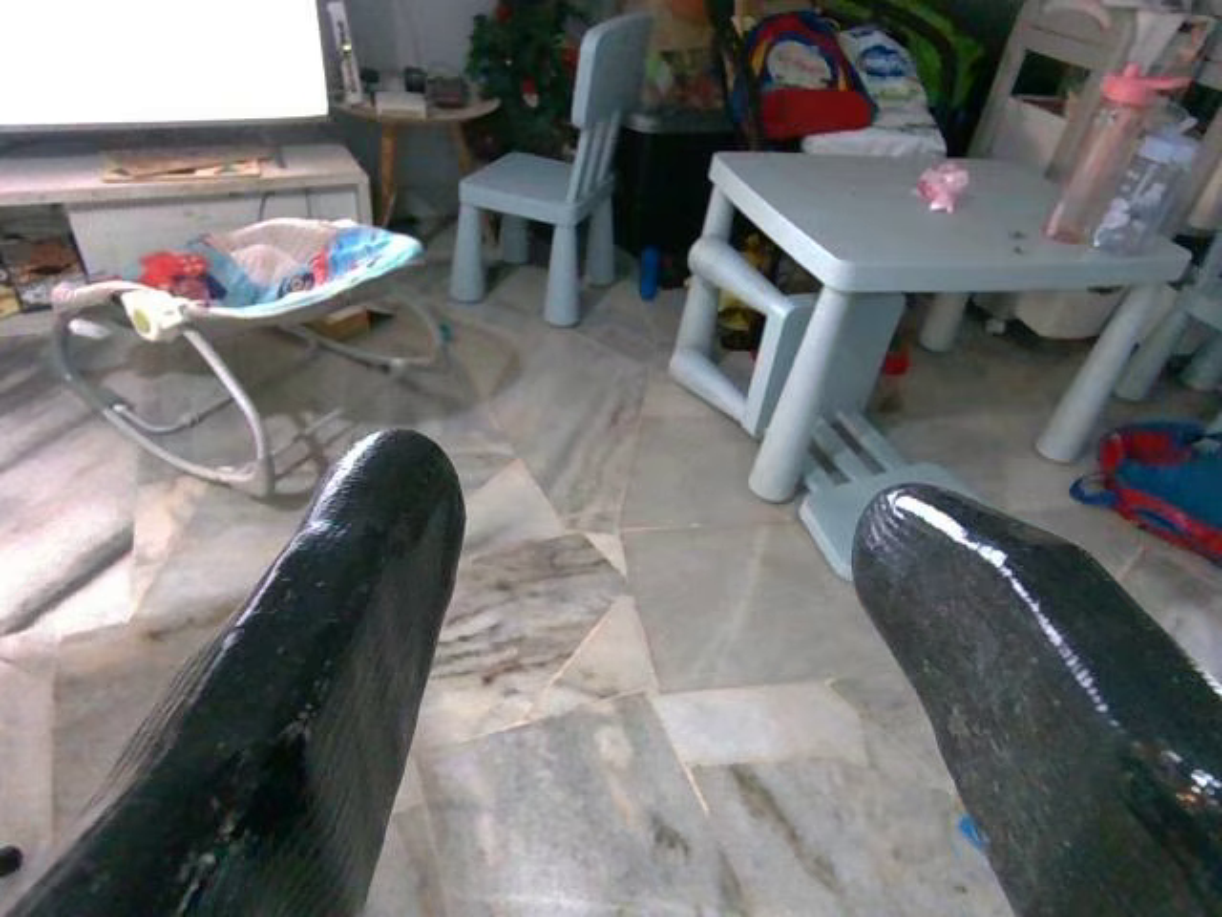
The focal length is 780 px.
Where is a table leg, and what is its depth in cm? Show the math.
Position in the image: (1075, 415)
Opposite edges: (1051, 460), (1149, 287)
Size in pixels = √((1149 - 1051)² + (460 - 287)²) = 199 px
Physical size ≈ 36.3 cm
Depth = focal length × physical size / size in pixels = 780 × 36.3 / 199 = 142.3 cm
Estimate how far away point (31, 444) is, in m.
1.270
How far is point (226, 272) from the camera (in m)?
1.457
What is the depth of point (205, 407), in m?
1.387
